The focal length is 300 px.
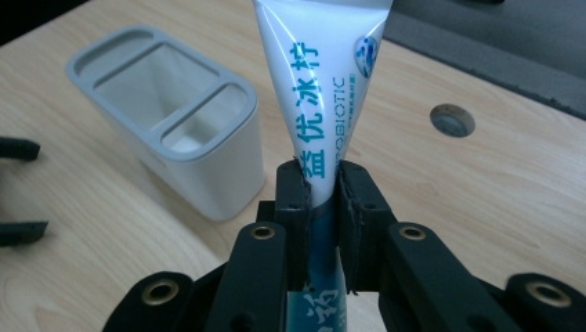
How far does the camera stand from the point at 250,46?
409mm

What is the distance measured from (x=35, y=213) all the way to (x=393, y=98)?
39.4 centimetres

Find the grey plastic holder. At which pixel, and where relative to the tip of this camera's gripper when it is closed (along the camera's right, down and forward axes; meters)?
[173, 118], offset (-0.086, -0.037, 0.082)

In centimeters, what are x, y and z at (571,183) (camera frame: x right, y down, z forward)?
(27.6, 1.7, 29.6)

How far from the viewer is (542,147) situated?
319mm

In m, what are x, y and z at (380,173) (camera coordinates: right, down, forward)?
(0.089, 0.008, 0.302)

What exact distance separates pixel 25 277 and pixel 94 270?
0.180 ft

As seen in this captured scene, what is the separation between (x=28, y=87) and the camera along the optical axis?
14.58 inches

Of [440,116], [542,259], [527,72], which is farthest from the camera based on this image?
[527,72]

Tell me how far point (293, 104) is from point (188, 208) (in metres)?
0.229

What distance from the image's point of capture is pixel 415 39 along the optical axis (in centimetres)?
134.3

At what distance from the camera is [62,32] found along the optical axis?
42.9cm

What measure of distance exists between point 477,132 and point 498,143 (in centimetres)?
2.3

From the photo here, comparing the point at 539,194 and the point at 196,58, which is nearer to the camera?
the point at 196,58

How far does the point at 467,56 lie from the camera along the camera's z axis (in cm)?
128.5

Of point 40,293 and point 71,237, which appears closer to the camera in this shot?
point 40,293

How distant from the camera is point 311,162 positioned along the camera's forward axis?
0.090m

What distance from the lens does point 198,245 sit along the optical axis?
0.874 feet
